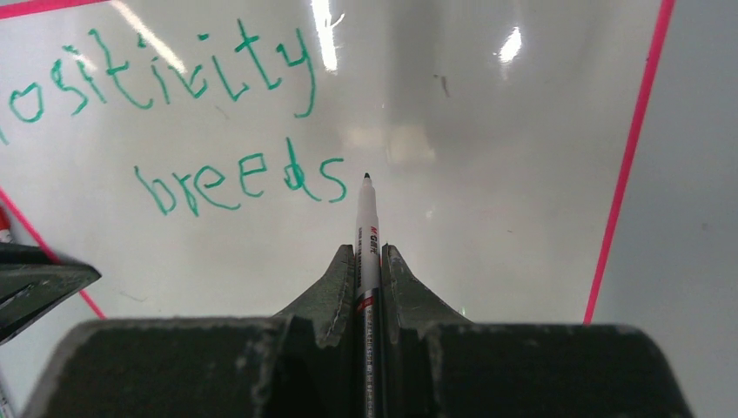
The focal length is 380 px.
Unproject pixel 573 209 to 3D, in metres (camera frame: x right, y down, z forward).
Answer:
(0.132, -0.001, 0.244)

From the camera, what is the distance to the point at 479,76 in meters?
0.202

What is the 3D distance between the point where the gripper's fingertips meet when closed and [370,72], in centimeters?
10.8

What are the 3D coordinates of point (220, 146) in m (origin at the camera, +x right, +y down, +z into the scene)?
(-0.095, -0.041, 0.235)

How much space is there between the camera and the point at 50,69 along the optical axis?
0.699ft

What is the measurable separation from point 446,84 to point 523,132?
0.055 meters

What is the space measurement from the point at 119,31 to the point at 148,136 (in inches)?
2.37

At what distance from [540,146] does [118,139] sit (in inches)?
10.33

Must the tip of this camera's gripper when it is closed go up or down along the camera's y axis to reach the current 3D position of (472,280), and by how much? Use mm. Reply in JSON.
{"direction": "down", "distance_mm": 36}

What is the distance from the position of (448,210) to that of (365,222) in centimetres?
11.9

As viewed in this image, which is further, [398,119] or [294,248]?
[294,248]

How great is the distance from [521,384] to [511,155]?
0.214 m

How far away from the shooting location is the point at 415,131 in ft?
0.729

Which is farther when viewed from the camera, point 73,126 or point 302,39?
point 73,126

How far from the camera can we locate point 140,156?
0.793ft

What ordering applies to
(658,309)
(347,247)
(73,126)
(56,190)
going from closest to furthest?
(347,247), (73,126), (56,190), (658,309)

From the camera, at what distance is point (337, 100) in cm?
21.5

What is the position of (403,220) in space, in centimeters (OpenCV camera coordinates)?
(2.2, 0.7, 25.8)

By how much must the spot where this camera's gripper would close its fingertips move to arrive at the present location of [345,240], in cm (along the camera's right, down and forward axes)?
(-1.9, 0.4, 12.1)

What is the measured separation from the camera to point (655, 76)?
0.644 ft

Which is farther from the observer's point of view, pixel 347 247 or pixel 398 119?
pixel 398 119

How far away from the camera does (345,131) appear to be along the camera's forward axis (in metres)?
0.225

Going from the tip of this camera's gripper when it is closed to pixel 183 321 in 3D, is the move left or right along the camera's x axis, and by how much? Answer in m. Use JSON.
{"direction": "left", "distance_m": 0.017}

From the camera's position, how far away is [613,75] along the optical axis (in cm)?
19.7

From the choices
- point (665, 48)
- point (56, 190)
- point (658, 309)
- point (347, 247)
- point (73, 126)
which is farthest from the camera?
point (658, 309)

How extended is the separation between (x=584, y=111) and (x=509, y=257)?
11.0 cm

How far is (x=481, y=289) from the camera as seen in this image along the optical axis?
0.946 ft
